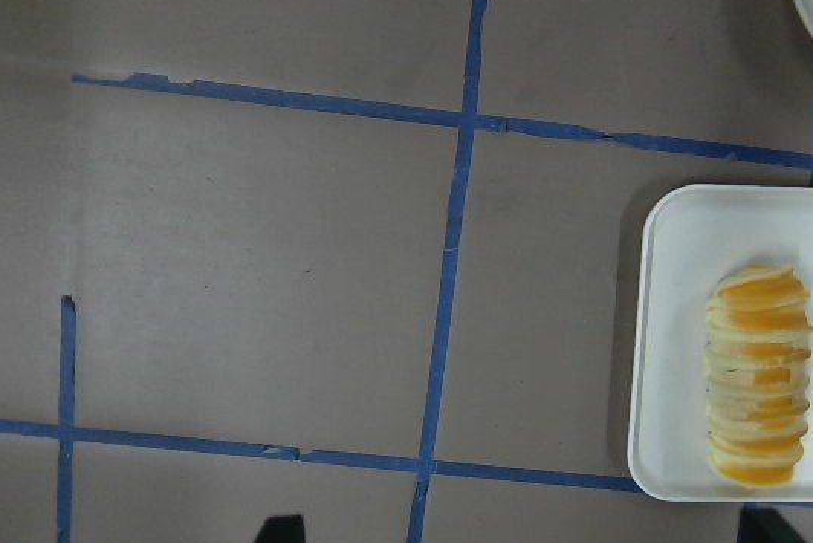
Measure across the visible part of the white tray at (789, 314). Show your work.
True size ≈ 22.5 cm
Edges: (789, 188), (789, 499)
Size in the image = 499 - 188 = 311 px
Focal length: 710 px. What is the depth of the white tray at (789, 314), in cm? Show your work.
Depth = focal length × true size / size in the image = 710 × 22.5 / 311 = 51.4 cm
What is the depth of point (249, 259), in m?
0.47
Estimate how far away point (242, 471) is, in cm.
49.3
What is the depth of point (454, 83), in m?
0.45
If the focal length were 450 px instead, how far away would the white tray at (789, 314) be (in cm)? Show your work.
Depth = focal length × true size / size in the image = 450 × 22.5 / 311 = 32.6 cm
